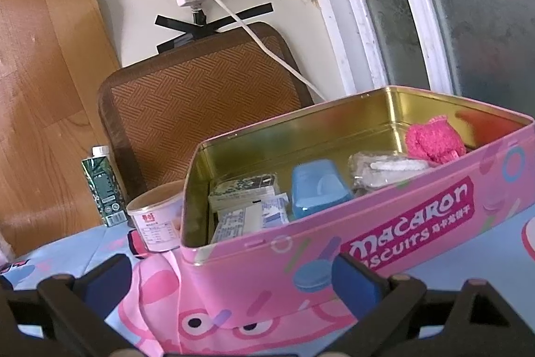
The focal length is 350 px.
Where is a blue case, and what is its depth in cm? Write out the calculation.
Location: (317, 188)
Edge pixels: (291, 195), (341, 176)
Apparent size = √((341 - 291)² + (195 - 176)²) = 53 px
Actual size ≈ 4.8 cm
Depth = focal length × actual size / apparent size = 350 × 4.8 / 53 = 31.7 cm
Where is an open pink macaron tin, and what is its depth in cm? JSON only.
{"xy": [404, 245], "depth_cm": 21.2}
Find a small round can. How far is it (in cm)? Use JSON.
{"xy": [157, 223], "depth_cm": 37.0}
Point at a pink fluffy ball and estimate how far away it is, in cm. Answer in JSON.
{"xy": [433, 141], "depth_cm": 30.4}
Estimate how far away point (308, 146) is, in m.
0.508
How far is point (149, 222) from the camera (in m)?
0.372
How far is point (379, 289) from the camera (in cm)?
9.0
